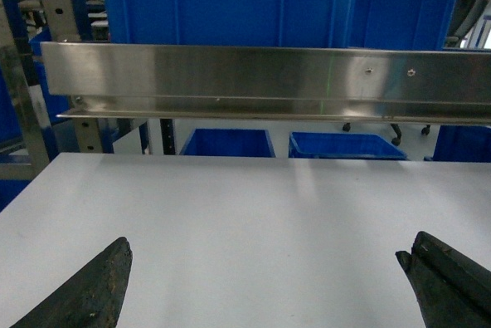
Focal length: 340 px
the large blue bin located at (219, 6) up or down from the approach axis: Up.
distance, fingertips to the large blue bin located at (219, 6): 406 mm.
